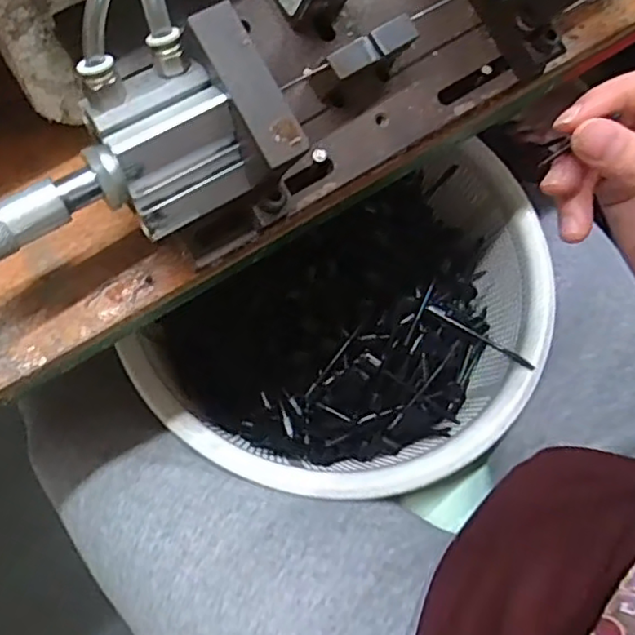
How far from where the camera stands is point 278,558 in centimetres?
42.9

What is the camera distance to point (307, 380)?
537 millimetres

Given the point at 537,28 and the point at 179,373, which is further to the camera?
the point at 179,373

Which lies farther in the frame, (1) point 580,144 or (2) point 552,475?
(2) point 552,475

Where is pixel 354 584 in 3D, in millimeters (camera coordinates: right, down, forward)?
(18, 157, 426)

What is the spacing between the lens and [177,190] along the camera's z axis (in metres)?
0.262

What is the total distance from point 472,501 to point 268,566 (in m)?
0.213

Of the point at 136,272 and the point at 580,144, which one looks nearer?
the point at 580,144

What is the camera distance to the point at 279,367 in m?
0.538

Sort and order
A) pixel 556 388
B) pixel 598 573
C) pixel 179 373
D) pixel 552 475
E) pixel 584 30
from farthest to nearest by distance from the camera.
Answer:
pixel 179 373, pixel 556 388, pixel 552 475, pixel 584 30, pixel 598 573

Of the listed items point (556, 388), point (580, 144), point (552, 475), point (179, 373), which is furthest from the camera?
point (179, 373)

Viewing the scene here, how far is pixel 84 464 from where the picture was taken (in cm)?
45.8

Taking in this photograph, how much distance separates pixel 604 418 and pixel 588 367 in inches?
1.55

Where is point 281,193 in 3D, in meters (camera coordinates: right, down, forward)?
(-0.017, -0.059, 0.294)

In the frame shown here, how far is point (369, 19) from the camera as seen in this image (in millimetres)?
331

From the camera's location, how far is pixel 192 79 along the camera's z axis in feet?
0.813

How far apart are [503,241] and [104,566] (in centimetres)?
40.8

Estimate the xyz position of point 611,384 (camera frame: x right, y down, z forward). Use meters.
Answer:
(0.200, 0.041, 0.490)

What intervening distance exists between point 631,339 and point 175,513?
0.346 m

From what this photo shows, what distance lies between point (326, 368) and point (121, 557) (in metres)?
0.201

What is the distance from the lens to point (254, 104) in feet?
0.791

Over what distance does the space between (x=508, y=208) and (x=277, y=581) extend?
35.7cm

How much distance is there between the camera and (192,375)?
55.2 cm
